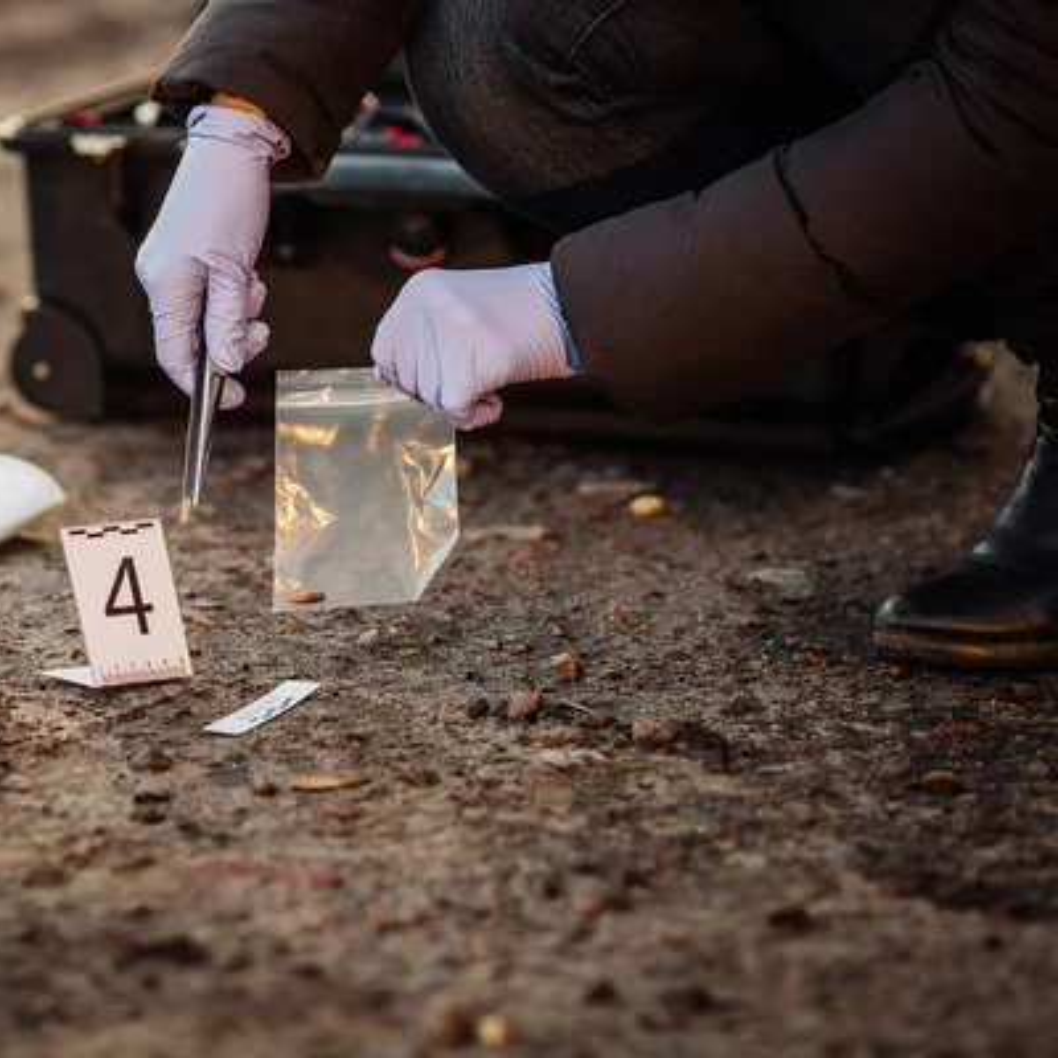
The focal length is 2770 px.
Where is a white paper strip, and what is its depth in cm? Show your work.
Location: (263, 710)
Edge pixels: (212, 733), (316, 683)
Size in pixels = √((316 − 212)² + (733 − 683)²) = 115 px
Real size ≈ 6.1 cm
Distance from the camera = focal length × real size ÷ size in pixels = 2770 × 6.1 ÷ 115 = 146.9 cm
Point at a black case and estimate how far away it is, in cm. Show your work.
Location: (361, 281)
Edge pixels: (27, 202), (972, 408)
Size in pixels = √((972 − 27)² + (408 − 202)²) = 967 px
Real size ≈ 64.5 cm
Distance from the camera = focal length × real size ÷ size in pixels = 2770 × 64.5 ÷ 967 = 184.8 cm
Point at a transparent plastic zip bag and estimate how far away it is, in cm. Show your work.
Location: (358, 490)
Edge pixels: (353, 371), (363, 604)
Size in pixels = √((363 − 353)² + (604 − 371)²) = 233 px
Real size ≈ 13.0 cm
Distance from the camera = focal length × real size ÷ size in pixels = 2770 × 13.0 ÷ 233 = 154.5 cm
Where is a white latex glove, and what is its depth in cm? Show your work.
Location: (212, 247)
Edge pixels: (189, 395), (231, 109)
Size in pixels = √((231 − 189)² + (395 − 109)²) = 289 px
Real size ≈ 15.8 cm
Distance from the camera = focal length × real size ÷ size in pixels = 2770 × 15.8 ÷ 289 = 151.4 cm
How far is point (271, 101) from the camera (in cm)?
150.3
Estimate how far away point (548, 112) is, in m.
1.566
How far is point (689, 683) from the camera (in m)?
1.498
